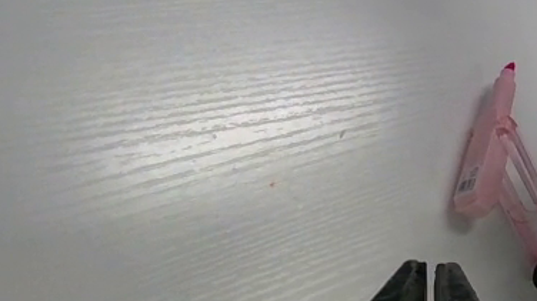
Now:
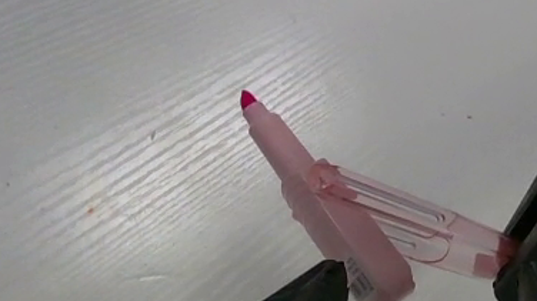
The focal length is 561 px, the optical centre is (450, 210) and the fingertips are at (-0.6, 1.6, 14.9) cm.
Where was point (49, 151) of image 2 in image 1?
[255, 118]
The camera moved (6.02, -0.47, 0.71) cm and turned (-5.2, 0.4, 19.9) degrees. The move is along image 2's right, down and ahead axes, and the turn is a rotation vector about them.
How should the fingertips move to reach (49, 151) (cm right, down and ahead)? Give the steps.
In image 1: (255, 118)
Lens distortion: small
Without the rotation = (255, 118) rotated by (5.2, -0.4, -19.9) degrees = (219, 140)
Shift in x = 219 - 49 = 170 px
Pixels from centre = 219 - 450 = -231 px
Depth = (focal length * move right - pixels from centre * move ahead) / shift = (561 * 6.02 - (-231) * 0.71) / 170 = (3377.22 - (-164.01)) / 170 = 3541.23 / 170 = 20.8 cm
Right of the camera ~ -15.1 cm
Down from the camera ~ -2.2 cm
Offset = (right, down, depth) - fingertips = (-15.1, -2.2, 20.8) - (-0.6, 1.6, 14.9) = (-14.5, -3.8, 5.9) cm
Between the fingers? no
